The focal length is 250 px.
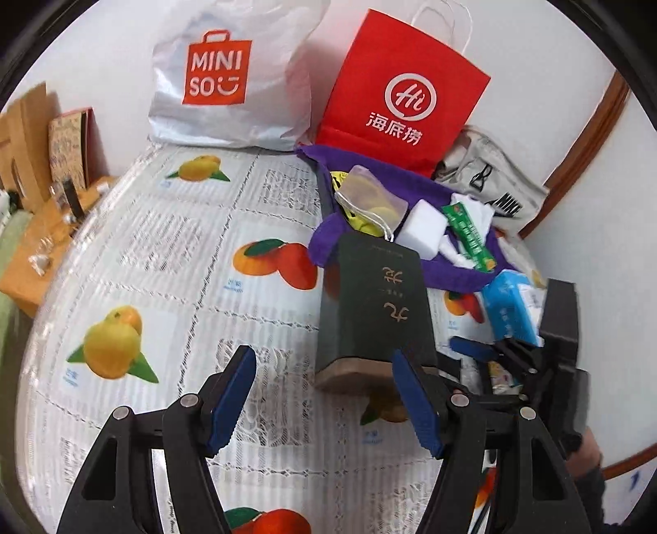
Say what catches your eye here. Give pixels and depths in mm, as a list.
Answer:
- purple towel (435, 193): 413 mm
- white Miniso bag (230, 78): 207 mm
- grey Nike bag (493, 185): 408 mm
- blue tissue pack (509, 308): 273 mm
- dark green book (374, 308): 168 mm
- red paper bag (403, 95): 295 mm

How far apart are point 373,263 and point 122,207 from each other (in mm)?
279

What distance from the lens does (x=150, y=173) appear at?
25.0 cm

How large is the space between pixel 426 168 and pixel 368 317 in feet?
1.25

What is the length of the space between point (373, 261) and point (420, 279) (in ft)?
0.15

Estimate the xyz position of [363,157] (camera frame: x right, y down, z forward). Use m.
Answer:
(0.061, -0.198, 0.355)

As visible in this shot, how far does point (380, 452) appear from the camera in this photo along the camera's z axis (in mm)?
170

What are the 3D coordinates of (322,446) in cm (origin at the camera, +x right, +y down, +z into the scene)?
(-0.1, 12.0, 16.1)

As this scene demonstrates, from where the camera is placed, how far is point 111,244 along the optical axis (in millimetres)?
185

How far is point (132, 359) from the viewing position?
14.5 centimetres

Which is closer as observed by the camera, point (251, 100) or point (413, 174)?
point (251, 100)

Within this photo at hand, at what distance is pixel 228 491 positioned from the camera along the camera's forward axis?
12.1cm

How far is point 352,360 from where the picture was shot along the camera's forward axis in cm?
14.4

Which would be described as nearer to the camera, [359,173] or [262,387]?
[262,387]

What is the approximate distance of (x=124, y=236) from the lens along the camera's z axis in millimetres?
195

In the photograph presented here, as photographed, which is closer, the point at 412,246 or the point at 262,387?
the point at 262,387

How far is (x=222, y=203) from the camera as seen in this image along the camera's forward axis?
0.26m

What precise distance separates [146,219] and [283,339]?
19.4 centimetres
